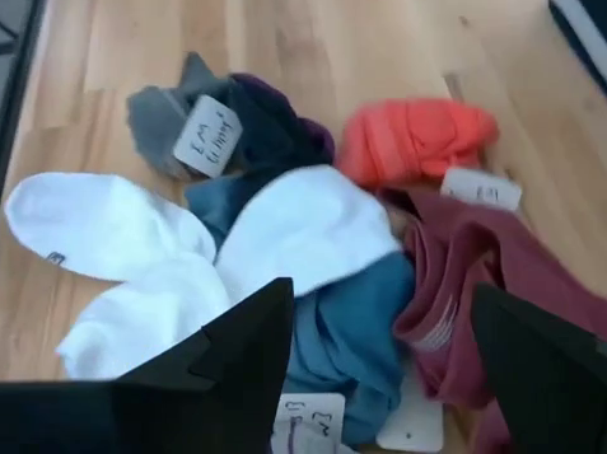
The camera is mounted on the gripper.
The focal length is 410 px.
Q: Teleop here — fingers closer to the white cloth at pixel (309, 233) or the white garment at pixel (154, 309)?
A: The white cloth
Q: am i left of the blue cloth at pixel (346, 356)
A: No
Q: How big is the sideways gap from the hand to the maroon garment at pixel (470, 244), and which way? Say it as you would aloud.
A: Right two inches
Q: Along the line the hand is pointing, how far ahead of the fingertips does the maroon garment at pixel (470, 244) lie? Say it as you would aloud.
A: Four inches
